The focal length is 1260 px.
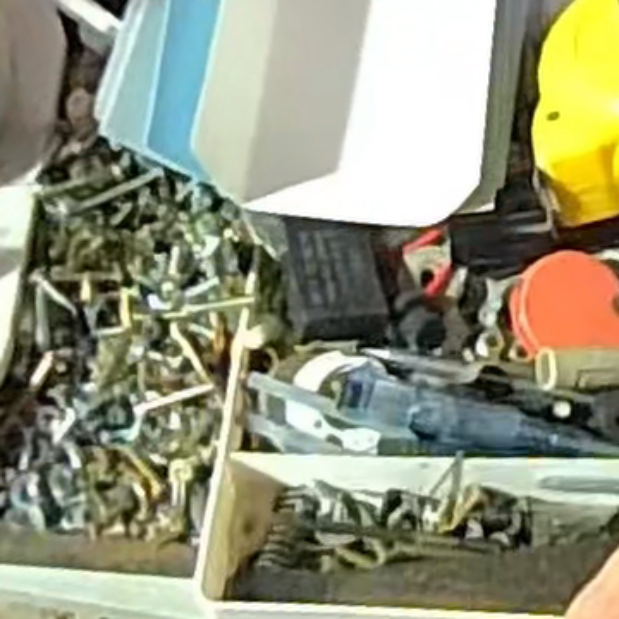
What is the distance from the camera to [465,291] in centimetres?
38.0

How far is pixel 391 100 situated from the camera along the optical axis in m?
0.401

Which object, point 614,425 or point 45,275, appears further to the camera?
point 45,275

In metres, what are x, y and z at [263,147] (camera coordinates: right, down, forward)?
(-0.014, -0.050, 0.388)

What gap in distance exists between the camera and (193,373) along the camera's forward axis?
1.243 ft

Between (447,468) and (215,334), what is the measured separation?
84 mm

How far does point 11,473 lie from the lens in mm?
378

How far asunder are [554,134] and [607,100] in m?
0.017

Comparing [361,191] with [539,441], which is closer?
[539,441]

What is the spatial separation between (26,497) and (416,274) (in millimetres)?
132

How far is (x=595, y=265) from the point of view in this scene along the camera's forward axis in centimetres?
36.6

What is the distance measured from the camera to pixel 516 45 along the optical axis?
14.87 inches

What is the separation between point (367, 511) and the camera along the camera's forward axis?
1.138ft

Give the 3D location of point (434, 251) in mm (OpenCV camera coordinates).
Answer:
(38, -18, 380)

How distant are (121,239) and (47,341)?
0.044 m

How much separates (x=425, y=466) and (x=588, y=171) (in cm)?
9.2

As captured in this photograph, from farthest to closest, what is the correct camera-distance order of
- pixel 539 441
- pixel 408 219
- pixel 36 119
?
1. pixel 36 119
2. pixel 408 219
3. pixel 539 441

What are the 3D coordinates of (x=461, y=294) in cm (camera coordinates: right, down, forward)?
(4.6, -0.4, 38.0)

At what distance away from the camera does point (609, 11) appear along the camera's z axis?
0.354 m

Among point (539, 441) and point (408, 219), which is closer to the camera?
point (539, 441)

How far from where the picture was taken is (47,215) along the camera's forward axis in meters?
0.411

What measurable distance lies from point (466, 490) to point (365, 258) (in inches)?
2.99

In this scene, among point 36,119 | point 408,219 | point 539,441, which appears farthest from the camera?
point 36,119
